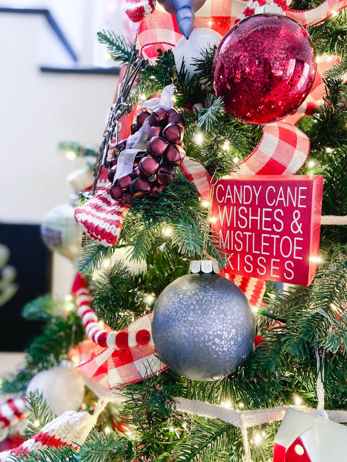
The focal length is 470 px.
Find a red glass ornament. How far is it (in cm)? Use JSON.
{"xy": [264, 68], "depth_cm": 33.9}
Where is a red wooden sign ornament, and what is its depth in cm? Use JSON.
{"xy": [269, 226], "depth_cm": 36.9}
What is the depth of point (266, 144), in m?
0.40
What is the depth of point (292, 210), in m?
0.36
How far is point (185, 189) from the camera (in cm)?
37.1
